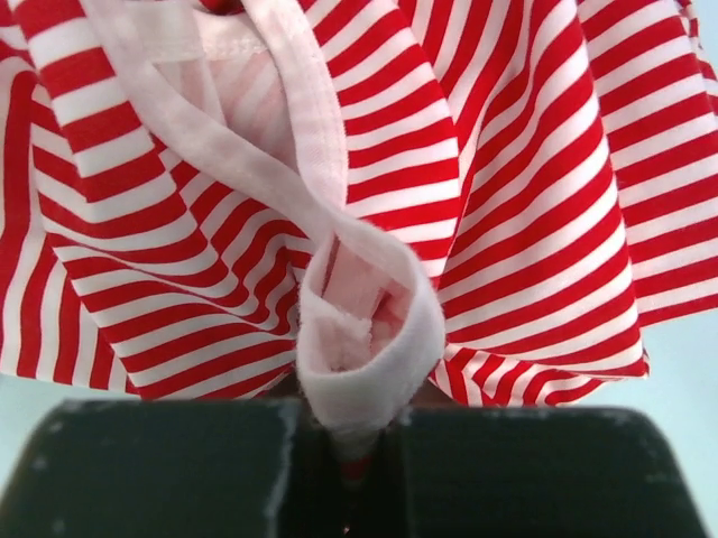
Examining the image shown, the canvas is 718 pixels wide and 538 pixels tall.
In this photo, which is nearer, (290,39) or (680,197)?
(290,39)

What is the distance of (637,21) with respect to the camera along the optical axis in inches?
5.01

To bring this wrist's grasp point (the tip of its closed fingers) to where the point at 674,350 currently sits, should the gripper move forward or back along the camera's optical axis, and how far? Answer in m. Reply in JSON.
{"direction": "forward", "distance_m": 0.026}

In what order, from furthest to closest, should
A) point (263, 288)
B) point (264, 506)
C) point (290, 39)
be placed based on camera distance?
point (263, 288) → point (290, 39) → point (264, 506)

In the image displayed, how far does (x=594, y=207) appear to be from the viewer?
4.84 inches

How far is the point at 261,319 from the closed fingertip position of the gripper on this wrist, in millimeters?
33

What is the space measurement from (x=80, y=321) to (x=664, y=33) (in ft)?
0.647

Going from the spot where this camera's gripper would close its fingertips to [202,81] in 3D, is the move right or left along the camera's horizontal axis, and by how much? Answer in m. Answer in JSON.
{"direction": "left", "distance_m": 0.040}

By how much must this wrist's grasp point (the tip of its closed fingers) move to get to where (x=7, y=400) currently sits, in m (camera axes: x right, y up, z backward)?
(-0.129, -0.030, -0.011)

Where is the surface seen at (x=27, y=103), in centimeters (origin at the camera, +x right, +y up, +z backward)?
(-9.1, 4.6, -11.8)

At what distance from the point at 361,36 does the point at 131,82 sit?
0.060 metres

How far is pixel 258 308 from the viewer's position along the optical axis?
0.134 meters

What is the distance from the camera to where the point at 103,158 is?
11.3 centimetres

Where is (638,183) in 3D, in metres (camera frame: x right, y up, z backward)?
(0.087, 0.028, -0.138)

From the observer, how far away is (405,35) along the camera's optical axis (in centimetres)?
11.5

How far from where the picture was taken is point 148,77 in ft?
0.362

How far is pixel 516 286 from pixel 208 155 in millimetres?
96

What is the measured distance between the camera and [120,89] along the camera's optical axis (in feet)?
0.359

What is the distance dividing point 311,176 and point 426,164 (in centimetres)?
3.2

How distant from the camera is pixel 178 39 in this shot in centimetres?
11.1

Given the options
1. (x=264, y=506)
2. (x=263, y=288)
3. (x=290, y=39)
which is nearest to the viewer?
(x=264, y=506)

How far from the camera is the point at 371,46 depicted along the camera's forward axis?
11.6cm

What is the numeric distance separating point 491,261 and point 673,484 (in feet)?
0.347

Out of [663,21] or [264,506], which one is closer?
[264,506]

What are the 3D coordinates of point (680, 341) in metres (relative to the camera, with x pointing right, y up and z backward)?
(0.128, -0.028, -0.174)

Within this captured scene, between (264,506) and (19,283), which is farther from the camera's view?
(19,283)

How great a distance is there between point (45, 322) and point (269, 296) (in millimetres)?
72
